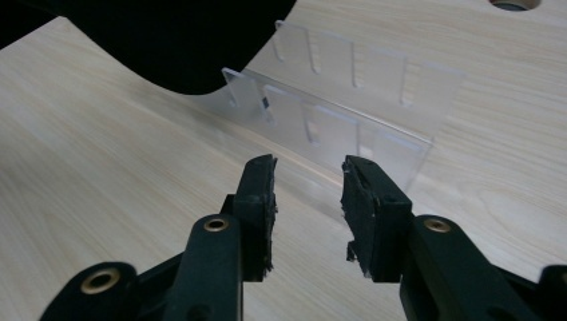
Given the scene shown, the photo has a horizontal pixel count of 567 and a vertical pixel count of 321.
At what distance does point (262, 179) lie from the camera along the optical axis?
85mm

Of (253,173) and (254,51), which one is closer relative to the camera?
(253,173)

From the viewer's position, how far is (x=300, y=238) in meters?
0.202

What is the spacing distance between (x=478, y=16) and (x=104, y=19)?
356 mm

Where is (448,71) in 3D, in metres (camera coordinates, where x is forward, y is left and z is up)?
(0.177, -0.101, 0.054)

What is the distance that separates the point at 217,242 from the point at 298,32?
0.665 feet

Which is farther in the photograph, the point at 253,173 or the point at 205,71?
the point at 205,71

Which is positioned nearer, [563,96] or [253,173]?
[253,173]

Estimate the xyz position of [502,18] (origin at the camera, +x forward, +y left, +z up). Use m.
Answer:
(0.307, -0.233, 0.151)

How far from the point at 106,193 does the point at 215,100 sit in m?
0.127

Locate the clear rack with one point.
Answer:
(348,114)

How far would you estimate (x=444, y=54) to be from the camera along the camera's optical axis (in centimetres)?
28.6

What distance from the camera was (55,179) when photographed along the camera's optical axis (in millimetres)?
259

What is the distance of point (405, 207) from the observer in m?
0.072

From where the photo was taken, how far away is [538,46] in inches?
10.85

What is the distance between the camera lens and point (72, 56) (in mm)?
371

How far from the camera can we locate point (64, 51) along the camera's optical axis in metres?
0.381

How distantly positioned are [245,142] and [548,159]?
23.1 centimetres
